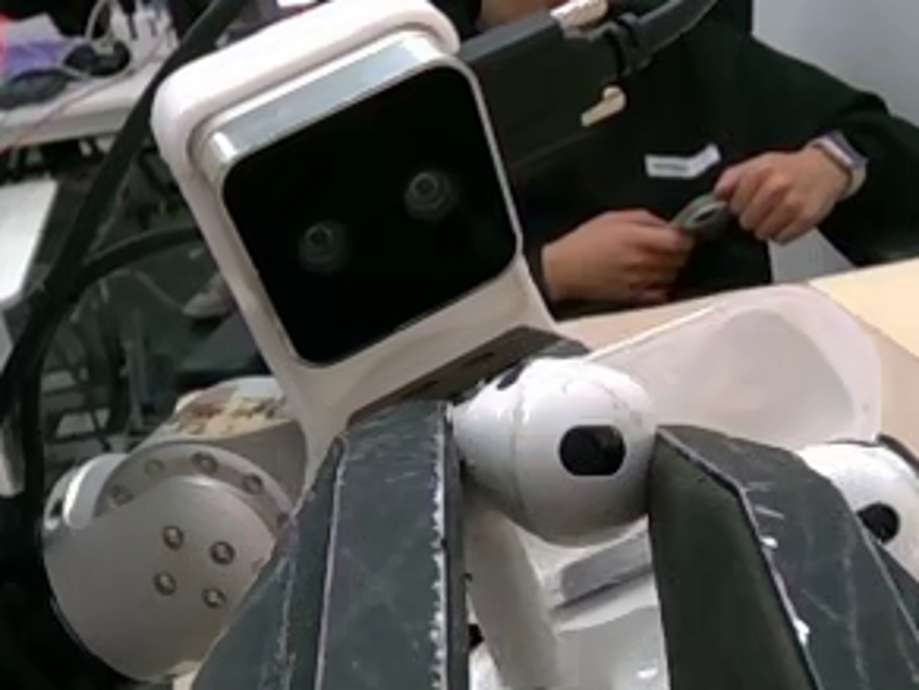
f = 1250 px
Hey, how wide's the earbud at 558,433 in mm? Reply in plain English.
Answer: Measured across, the earbud at 558,433 comes to 14 millimeters.
